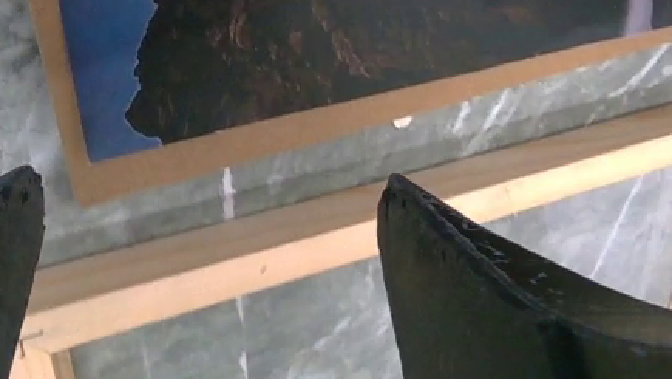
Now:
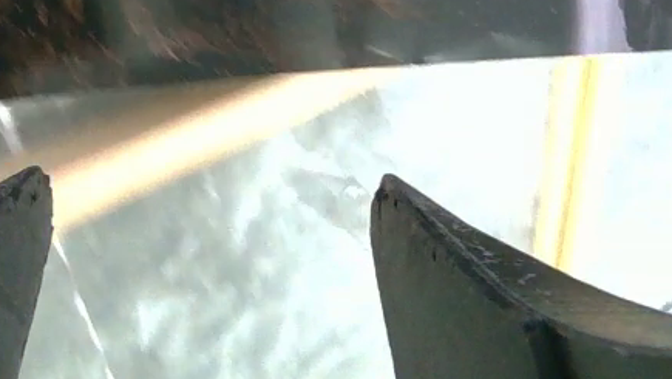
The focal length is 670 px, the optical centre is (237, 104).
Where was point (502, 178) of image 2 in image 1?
hidden
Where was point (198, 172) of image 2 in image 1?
[363, 260]
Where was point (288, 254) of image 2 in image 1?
hidden
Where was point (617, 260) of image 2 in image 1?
out of view
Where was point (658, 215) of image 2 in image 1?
out of view
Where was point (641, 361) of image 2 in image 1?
on the gripper
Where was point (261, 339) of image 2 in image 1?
out of view
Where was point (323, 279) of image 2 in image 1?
out of view
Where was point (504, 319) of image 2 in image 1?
on the gripper
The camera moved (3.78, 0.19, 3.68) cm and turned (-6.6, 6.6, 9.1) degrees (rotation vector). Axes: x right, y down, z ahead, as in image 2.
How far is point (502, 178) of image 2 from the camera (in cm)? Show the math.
In image 1: hidden, so can't triangulate
Depth ≈ 32.8 cm
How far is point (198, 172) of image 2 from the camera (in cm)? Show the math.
In image 1: (363, 260)
Lens distortion: small
Corrected for the turn = (363, 260) rotated by (6.6, -6.6, -9.1) degrees = (299, 164)
Shift in x = 299 − 198 = 101 px
Pixels from centre = 299 − 237 = 62 px
Depth = (focal length × move right − pixels from centre × move ahead) ÷ shift = (670 × 3.78 − 62 × 3.68) ÷ 101 = (2532.6 − 228.16) ÷ 101 = 2304.44 ÷ 101 = 22.8 cm
